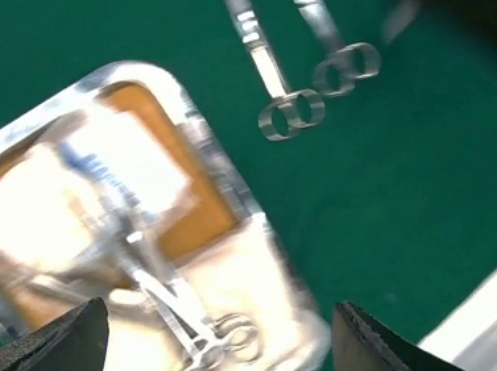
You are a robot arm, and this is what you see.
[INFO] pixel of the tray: (129,70)
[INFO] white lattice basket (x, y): Not in the image
